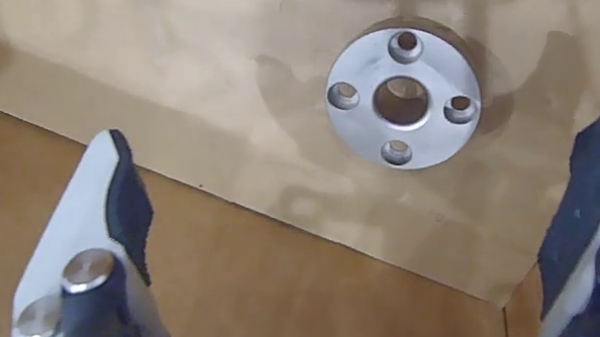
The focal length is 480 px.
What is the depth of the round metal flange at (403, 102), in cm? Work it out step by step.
Real span ~ 5.4 cm
Endpoints: (403, 26), (403, 169)
Span in pixels = 169 - 26 = 143 px
Distance = focal length * real span / span in pixels = 480 * 5.4 / 143 = 18.1 cm
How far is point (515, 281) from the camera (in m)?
0.228
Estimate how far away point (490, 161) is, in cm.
20.2
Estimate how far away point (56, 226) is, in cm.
9.3
